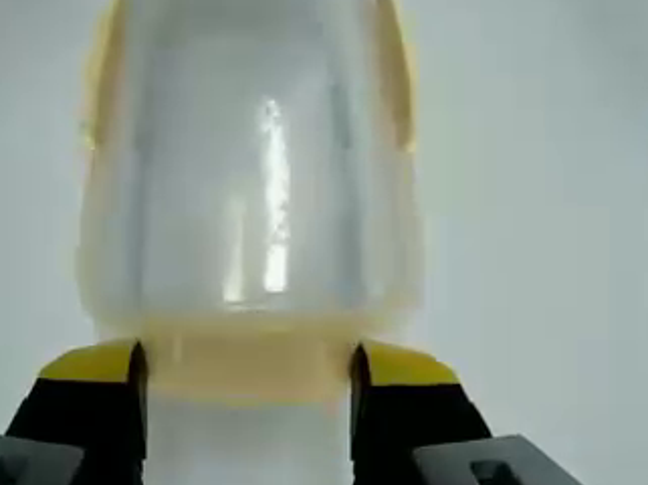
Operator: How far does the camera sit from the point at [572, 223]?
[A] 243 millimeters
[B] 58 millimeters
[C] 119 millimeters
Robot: A
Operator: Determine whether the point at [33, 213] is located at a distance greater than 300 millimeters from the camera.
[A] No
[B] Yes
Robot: A
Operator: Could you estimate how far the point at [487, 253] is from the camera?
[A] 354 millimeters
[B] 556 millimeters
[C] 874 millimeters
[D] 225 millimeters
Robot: D
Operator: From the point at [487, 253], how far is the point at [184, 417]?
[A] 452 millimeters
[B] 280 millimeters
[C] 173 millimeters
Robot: C
